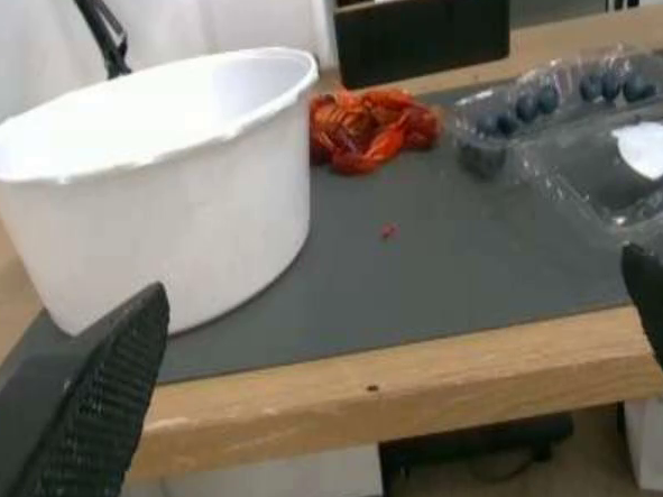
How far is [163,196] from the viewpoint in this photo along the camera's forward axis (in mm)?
293

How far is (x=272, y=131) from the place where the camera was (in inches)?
12.39

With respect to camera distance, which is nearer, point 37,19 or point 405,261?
point 405,261

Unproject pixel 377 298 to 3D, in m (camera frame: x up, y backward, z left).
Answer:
(-0.022, -0.322, -0.027)

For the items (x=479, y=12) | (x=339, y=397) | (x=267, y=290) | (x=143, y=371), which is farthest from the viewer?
(x=479, y=12)

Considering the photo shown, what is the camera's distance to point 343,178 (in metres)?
0.471

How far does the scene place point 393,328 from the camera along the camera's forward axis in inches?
11.67

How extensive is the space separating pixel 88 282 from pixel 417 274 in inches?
7.52

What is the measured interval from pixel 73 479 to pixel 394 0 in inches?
26.56

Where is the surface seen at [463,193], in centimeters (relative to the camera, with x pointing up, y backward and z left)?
(3.1, -40.7, -9.9)

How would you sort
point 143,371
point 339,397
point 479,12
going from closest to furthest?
point 143,371 < point 339,397 < point 479,12

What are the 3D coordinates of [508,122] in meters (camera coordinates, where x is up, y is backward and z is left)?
(0.079, -0.453, -0.149)

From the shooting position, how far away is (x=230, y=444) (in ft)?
0.900

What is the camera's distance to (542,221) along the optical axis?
35.0 centimetres

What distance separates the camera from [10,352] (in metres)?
0.353

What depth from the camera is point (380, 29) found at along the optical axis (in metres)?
0.703

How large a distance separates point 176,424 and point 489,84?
0.483 meters

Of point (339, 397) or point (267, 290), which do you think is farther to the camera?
point (267, 290)

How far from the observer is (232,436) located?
10.77 inches

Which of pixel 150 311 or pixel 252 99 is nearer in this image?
pixel 150 311

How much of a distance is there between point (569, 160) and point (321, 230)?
181mm

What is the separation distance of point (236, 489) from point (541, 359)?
1035 mm

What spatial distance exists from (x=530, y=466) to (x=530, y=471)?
0.039ft
